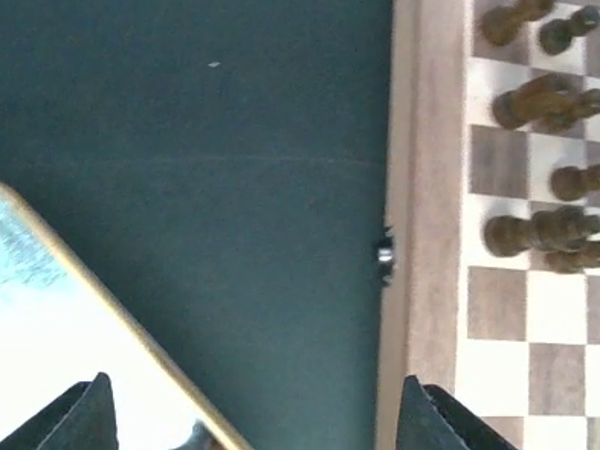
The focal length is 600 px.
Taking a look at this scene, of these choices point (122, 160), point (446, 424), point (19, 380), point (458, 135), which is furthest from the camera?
point (458, 135)

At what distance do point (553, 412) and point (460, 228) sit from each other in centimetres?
8.8

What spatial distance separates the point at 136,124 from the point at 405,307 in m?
0.134

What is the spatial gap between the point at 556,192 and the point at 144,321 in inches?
7.34

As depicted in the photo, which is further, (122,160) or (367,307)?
(367,307)

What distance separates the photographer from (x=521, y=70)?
0.902 ft

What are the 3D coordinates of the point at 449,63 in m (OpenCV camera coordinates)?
(0.065, -0.071, 0.264)

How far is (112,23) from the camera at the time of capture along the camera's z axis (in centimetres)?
24.5

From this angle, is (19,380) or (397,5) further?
(397,5)

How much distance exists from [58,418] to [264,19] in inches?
8.87

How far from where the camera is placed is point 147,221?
243 mm

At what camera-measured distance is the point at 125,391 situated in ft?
0.762

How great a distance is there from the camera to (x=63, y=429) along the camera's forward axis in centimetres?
7.2

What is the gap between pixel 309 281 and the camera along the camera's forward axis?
26.2 centimetres

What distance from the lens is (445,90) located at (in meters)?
0.262

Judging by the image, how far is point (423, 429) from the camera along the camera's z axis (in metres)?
0.085

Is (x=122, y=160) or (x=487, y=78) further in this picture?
(x=487, y=78)

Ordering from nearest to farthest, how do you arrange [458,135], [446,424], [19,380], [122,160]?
[446,424] < [19,380] < [122,160] < [458,135]

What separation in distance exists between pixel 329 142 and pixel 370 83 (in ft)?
0.117

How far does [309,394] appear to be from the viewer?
0.257 meters

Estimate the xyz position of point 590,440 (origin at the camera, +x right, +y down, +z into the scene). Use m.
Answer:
(0.124, 0.092, 0.268)

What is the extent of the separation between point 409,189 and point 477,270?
0.044m

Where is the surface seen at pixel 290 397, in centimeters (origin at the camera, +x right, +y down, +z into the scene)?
(-0.4, 7.3, 25.5)
